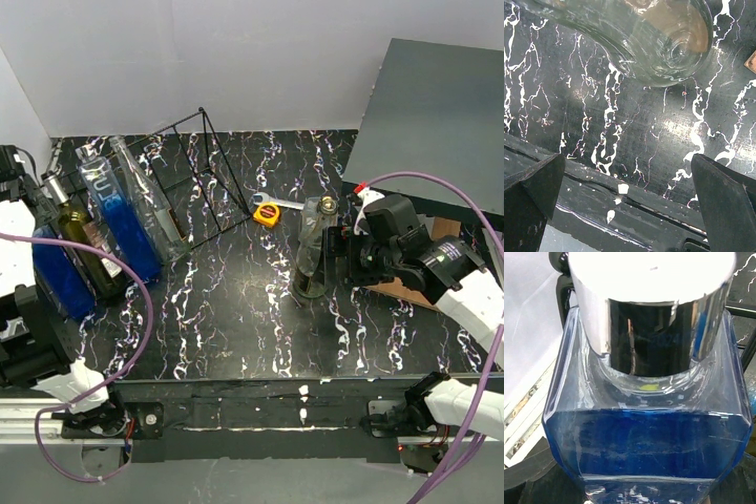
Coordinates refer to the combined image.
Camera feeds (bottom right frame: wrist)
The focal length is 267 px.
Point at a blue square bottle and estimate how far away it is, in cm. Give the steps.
Pixel: (647, 448)
Edge pixels: (548, 394), (746, 394)
Span in pixels = 746 - 548 = 198 px
Actual span ~ 5.6 cm
Depth = focal length * actual span / span in pixels = 267 * 5.6 / 198 = 7.6 cm
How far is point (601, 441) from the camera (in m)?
0.07
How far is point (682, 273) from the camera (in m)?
0.05
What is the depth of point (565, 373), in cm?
7.6
